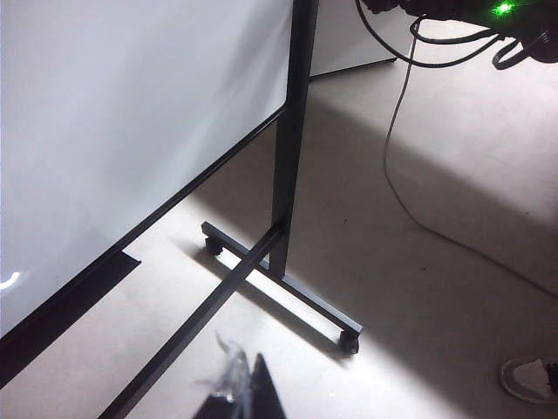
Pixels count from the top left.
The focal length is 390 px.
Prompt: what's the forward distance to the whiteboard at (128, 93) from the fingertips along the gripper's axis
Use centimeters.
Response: about 27.3 centimetres

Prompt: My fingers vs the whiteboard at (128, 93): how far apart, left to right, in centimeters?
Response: left: 12.6 centimetres

